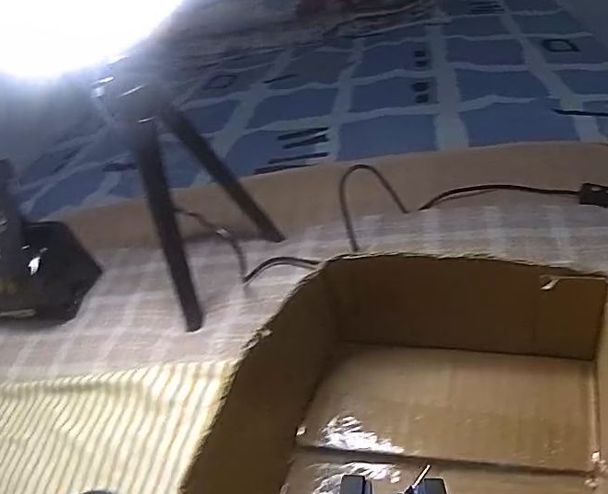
### What's the as-the-crow-flies distance from the point at 484,473 to the point at 94,5? In centimetres, please.
36.5 centimeters

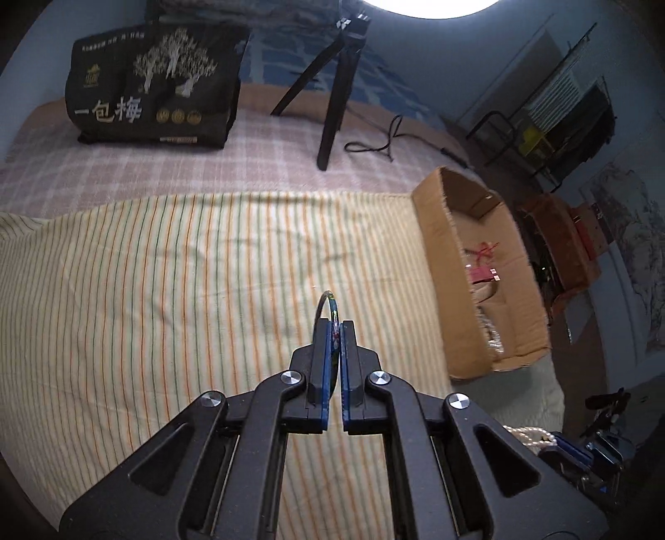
### What's the as-the-crow-flies distance from the point at 216,373 to the point at 392,129? In centimetres, please.
48.2 centimeters

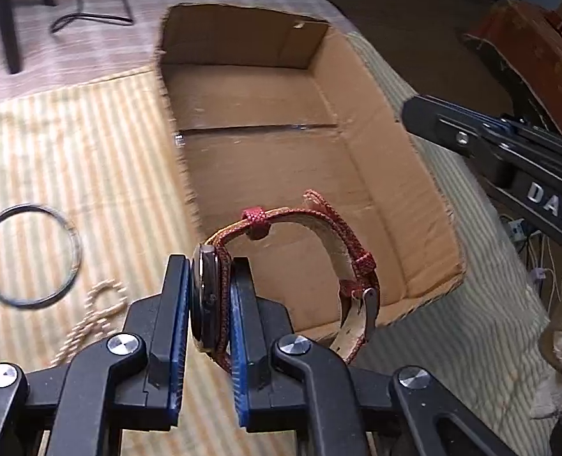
### What's the as-the-crow-flies distance from the point at 278,325 to the point at 6,443? In centimetres, please.
6.4 centimeters

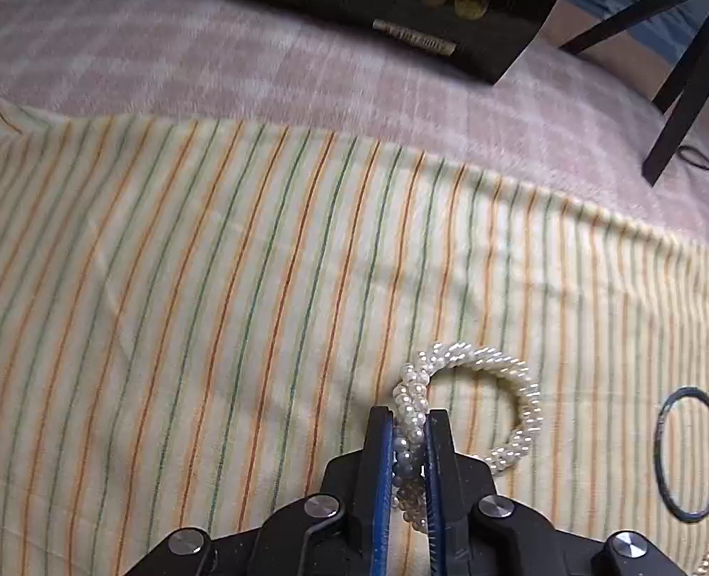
### What's the as-the-crow-flies distance from the point at 545,382 to the point at 139,41? In centimetres, please.
25.3 centimeters

